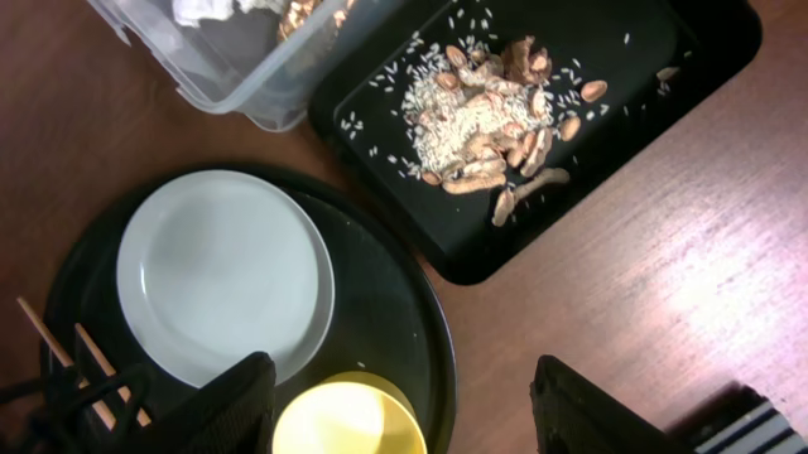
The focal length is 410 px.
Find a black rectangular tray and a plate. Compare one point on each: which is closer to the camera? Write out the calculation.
Black rectangular tray: pixel (700, 37), depth ≈ 29.9 cm
Plate: pixel (225, 276), depth ≈ 35.1 cm
Compare the depths: 29.9 < 35.1
Answer: black rectangular tray
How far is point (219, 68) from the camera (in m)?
0.321
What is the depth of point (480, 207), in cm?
32.7
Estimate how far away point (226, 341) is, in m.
0.356
